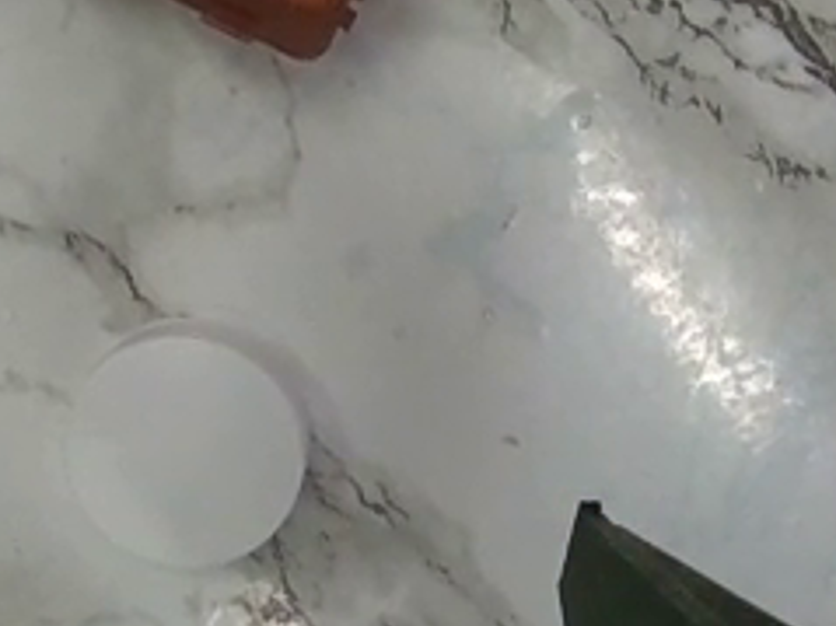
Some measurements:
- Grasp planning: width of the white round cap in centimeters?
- 3.9 centimeters
